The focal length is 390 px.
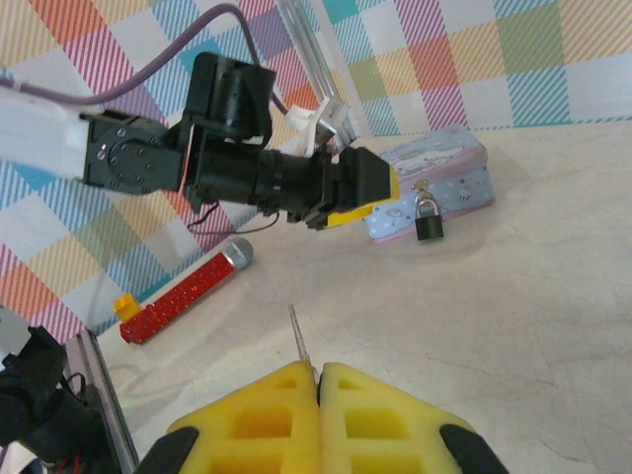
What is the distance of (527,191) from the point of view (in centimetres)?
48.6

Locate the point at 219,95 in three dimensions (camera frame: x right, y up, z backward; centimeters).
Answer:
(-7.3, 11.5, -31.0)

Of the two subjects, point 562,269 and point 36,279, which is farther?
point 36,279

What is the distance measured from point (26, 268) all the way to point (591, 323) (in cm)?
79.8

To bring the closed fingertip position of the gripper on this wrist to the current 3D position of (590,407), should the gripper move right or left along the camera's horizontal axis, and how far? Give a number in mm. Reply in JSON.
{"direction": "right", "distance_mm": 188}

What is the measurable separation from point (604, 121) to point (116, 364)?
31.85 inches

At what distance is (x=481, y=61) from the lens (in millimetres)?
647

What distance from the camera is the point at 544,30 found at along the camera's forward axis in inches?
21.77

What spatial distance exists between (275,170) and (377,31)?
560 mm

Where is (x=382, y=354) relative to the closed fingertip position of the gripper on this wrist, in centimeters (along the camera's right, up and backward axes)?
(6.8, -7.7, -28.3)

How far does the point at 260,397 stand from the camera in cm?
7.4

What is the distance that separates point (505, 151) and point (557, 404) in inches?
16.63

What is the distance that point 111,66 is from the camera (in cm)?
69.0

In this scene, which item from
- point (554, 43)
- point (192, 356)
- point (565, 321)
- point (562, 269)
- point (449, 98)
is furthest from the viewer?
point (449, 98)

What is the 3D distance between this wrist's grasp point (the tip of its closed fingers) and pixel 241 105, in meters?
0.271

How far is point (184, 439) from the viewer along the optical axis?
0.200ft

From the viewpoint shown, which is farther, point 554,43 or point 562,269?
point 554,43

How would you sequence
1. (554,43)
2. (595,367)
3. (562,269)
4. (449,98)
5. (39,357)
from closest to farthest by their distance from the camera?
1. (595,367)
2. (562,269)
3. (39,357)
4. (554,43)
5. (449,98)

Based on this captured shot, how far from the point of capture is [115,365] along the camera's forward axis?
0.574 meters

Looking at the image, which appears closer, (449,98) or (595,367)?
(595,367)

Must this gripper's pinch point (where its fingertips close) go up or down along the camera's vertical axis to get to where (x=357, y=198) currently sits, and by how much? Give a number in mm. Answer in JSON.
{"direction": "up", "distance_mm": 72}

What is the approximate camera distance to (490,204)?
1.625 ft

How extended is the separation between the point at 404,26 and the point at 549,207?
459mm

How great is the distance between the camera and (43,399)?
1.287ft

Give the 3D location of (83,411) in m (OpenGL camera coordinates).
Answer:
(-0.263, -0.200, -0.444)

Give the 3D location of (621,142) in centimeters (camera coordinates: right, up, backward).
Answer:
(38.8, 12.0, -48.1)

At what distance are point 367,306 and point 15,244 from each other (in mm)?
604
